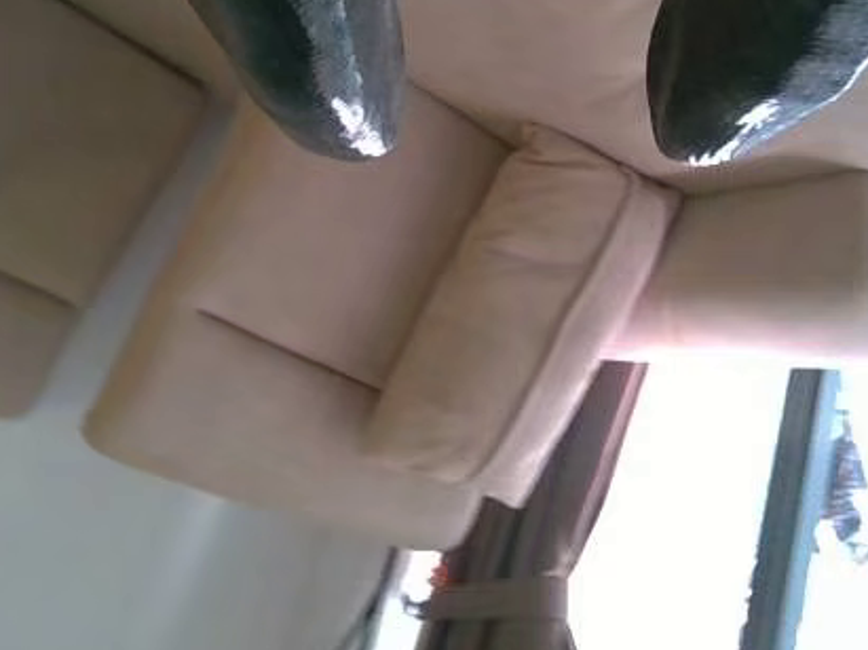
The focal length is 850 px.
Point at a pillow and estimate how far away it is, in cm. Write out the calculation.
Location: (469, 418)
Opposite edges: (436, 477), (606, 159)
Span in the image = sqrt((606 - 436)**2 + (477 - 159)**2) = 361 px
Real span ~ 48.0 cm
Distance from the camera = focal length * real span / span in the image = 850 * 48.0 / 361 = 113.0 cm
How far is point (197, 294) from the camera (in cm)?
103.9
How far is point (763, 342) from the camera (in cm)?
113.1
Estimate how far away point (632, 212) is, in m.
1.13
